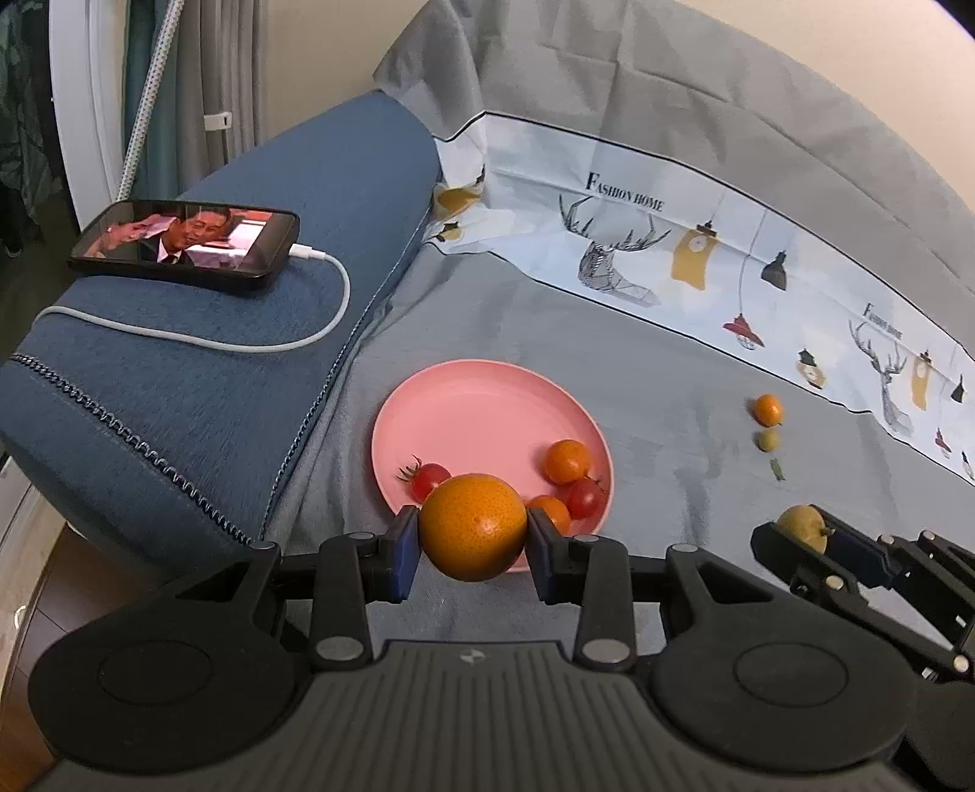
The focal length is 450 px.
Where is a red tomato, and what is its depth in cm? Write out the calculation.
Pixel: (584, 496)
Edges: (576, 480), (593, 515)
Span in pixels = sqrt((593 - 576)^2 + (515 - 480)^2) = 39 px
Physical span: about 3.1 cm
Depth = focal length * physical span / span in pixels = 450 * 3.1 / 39 = 35.8 cm
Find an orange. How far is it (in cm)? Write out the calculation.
Pixel: (472, 521)
Edges: (473, 474), (473, 581)
Span in pixels = 581 - 474 = 107 px
Physical span: about 3.4 cm
Depth = focal length * physical span / span in pixels = 450 * 3.4 / 107 = 14.3 cm
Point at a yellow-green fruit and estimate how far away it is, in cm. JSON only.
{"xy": [800, 521], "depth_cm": 14.8}
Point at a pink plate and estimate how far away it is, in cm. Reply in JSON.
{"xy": [468, 416], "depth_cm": 39.2}
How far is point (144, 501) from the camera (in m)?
0.164
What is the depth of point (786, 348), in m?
0.597
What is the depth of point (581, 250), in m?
0.607
